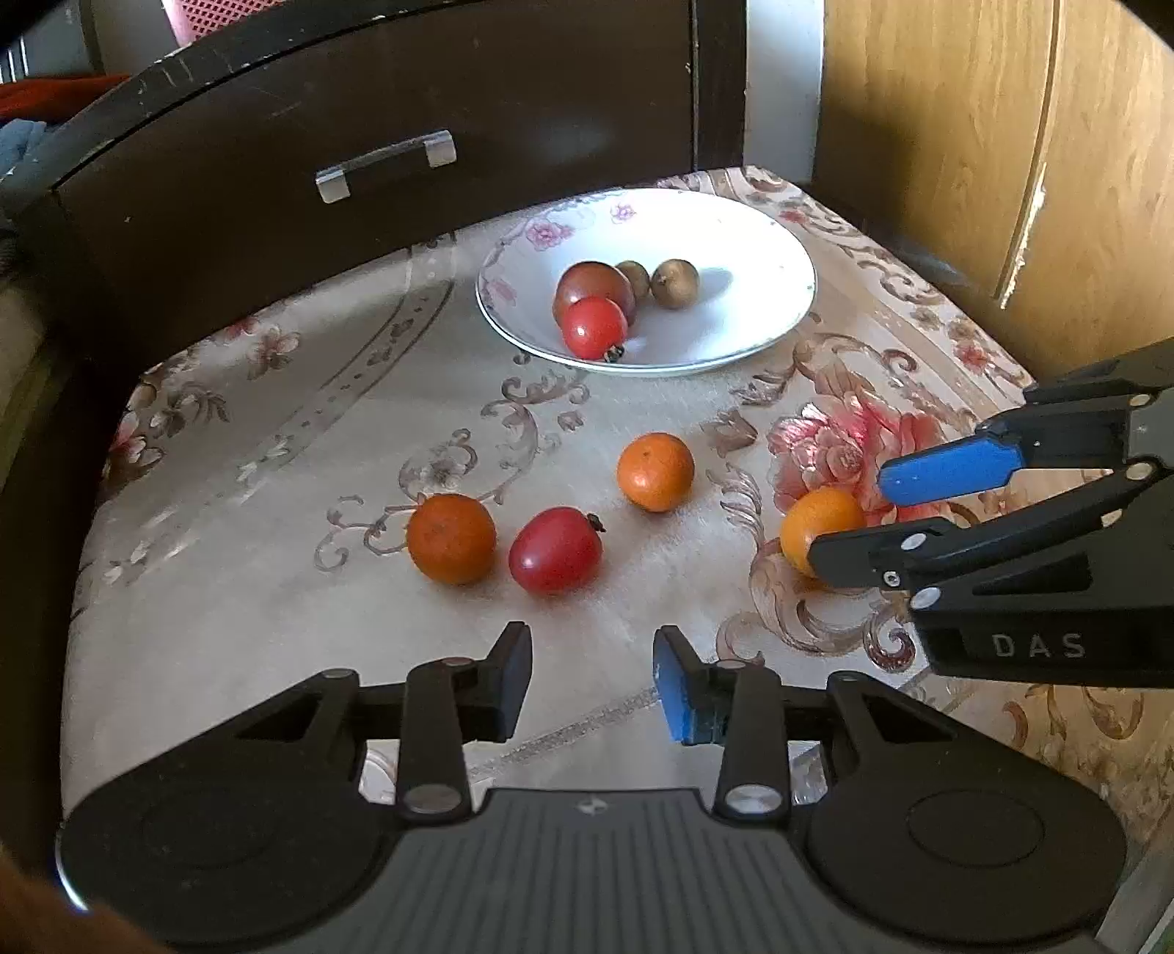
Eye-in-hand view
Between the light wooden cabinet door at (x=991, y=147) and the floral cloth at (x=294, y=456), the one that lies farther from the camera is the light wooden cabinet door.
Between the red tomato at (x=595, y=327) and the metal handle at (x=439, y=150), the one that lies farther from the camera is the metal handle.
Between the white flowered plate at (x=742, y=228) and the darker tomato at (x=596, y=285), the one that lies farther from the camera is the white flowered plate.
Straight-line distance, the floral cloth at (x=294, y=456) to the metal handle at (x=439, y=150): 8.1 inches.
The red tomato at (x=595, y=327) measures 1.2 inches across.
